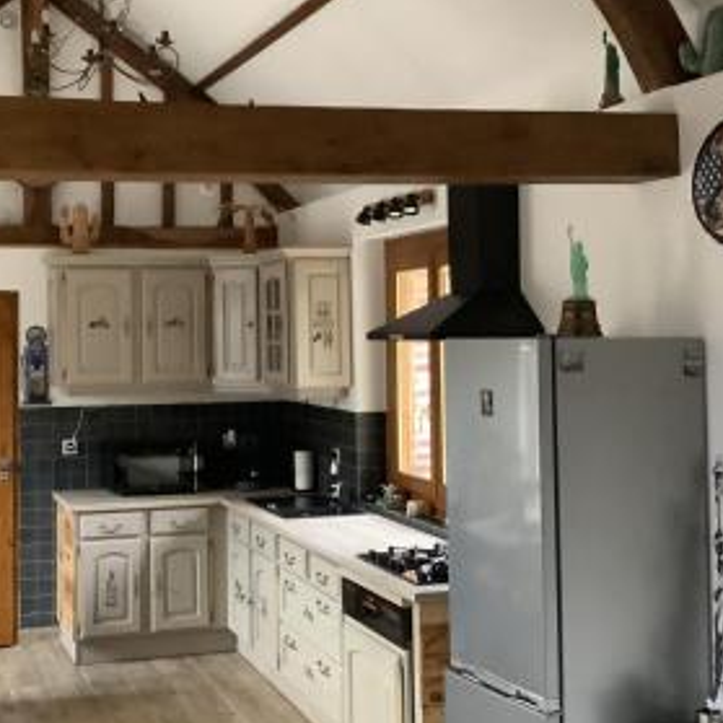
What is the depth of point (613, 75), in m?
3.801
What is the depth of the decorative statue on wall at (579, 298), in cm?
352.5
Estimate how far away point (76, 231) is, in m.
6.721
